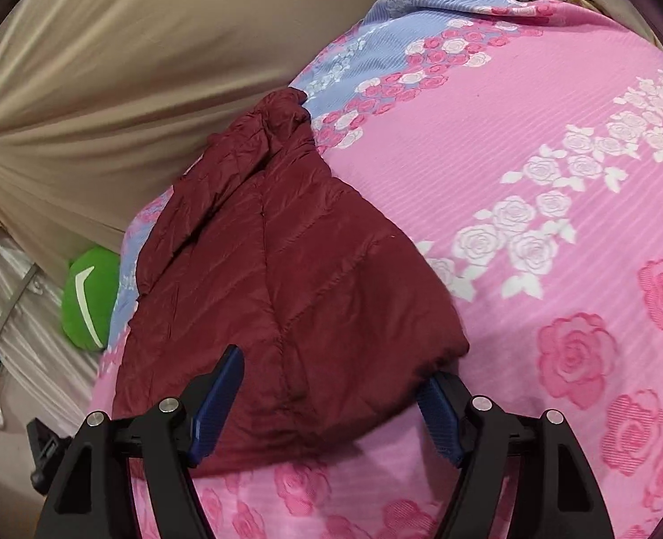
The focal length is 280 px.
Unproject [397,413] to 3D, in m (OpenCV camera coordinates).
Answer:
(0.029, 0.062, 0.106)

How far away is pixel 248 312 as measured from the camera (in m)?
0.196

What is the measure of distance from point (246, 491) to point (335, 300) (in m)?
0.135

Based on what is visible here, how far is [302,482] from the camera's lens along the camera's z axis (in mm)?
111

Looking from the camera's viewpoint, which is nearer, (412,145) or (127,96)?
(412,145)

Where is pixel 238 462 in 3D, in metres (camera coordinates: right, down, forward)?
(-0.059, 0.123, 0.136)

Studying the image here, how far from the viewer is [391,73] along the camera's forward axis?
0.313 meters

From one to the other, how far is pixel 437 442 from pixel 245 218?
0.280 m

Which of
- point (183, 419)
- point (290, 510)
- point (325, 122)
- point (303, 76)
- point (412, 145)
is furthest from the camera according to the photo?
point (303, 76)

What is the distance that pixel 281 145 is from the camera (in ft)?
1.098

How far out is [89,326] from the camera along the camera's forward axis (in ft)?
2.083

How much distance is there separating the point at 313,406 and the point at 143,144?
67.6 cm

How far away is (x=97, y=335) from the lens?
65.2 centimetres

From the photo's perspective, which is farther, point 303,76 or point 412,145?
point 303,76

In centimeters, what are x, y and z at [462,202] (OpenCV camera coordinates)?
(7.8, -4.0, 14.7)

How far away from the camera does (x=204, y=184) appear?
393mm

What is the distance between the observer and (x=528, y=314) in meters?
0.093

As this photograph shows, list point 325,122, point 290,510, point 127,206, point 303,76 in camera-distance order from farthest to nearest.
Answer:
1. point 127,206
2. point 303,76
3. point 325,122
4. point 290,510

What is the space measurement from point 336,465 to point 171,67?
0.680 metres

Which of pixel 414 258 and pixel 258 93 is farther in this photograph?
pixel 258 93

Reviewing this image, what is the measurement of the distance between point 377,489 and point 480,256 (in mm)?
119

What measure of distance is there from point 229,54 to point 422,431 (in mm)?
660

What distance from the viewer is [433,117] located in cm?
21.3
